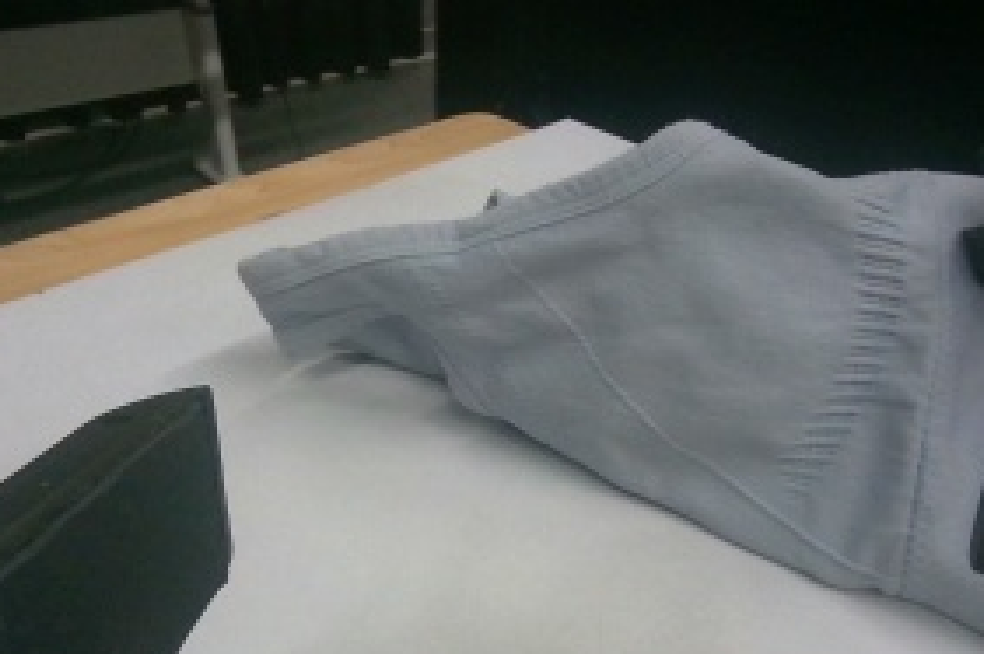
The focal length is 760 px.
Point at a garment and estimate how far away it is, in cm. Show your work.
Pixel: (698, 340)
Opposite edges: (634, 496), (763, 156)
Size in pixels = sqrt((763 - 634)**2 + (496 - 156)**2) = 364 px
True size ~ 13.3 cm
Distance from the camera = focal length * true size / size in pixels = 760 * 13.3 / 364 = 27.8 cm
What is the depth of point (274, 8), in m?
2.12
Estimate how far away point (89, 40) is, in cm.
149.2
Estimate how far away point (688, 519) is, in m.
0.29
